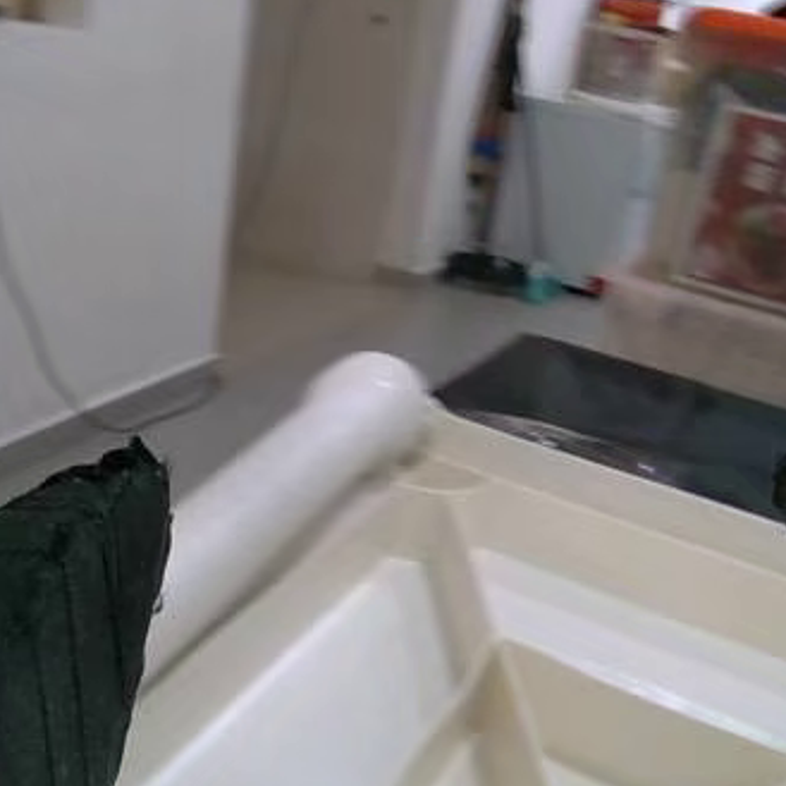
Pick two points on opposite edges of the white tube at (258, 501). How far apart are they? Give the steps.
Actual size ~ 3.2 cm
Edges: (227, 467), (291, 538)
Size in the image = sqrt((291 - 227)**2 + (538 - 467)**2) = 96 px
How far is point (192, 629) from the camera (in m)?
0.270
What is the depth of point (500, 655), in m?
0.284
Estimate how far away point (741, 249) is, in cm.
101.7
